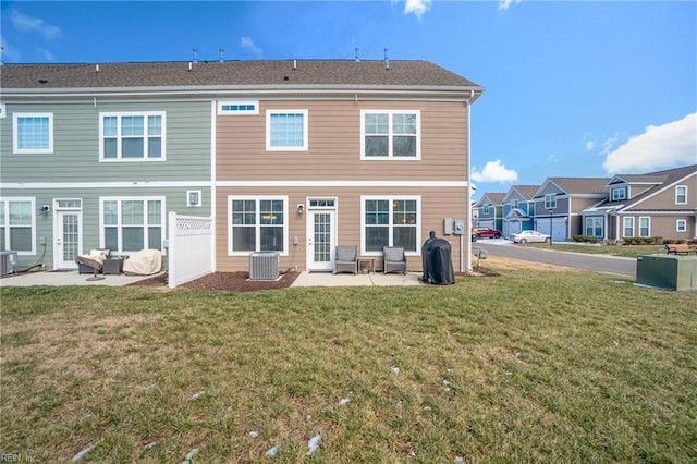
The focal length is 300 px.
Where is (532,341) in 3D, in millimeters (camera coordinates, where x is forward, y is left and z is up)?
(4203, -2584, -1541)

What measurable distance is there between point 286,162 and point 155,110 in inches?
186

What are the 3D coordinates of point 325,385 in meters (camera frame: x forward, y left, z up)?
(3.06, 0.24, -1.57)

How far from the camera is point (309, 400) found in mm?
2824

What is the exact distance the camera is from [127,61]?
1234cm

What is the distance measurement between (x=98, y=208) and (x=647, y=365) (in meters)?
13.6

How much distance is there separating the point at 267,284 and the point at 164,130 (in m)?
6.46

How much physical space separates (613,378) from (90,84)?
14.8 metres

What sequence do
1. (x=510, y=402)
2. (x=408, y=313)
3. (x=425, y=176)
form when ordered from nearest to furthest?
(x=510, y=402) → (x=408, y=313) → (x=425, y=176)

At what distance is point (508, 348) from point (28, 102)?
15195 mm

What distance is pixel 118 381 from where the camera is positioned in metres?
3.15

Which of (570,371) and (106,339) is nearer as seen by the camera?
(570,371)

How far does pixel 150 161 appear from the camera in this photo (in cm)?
984

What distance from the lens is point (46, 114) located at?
9930 millimetres

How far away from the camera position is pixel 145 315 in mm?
5293

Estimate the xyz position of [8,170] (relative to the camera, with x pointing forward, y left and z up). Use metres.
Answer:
(9.90, 11.28, 2.04)

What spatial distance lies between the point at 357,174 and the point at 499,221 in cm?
4336

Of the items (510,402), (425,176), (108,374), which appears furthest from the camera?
(425,176)

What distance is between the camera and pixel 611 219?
28000 millimetres

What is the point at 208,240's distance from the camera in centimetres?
949

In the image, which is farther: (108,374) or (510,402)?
(108,374)

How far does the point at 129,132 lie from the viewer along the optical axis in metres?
9.92
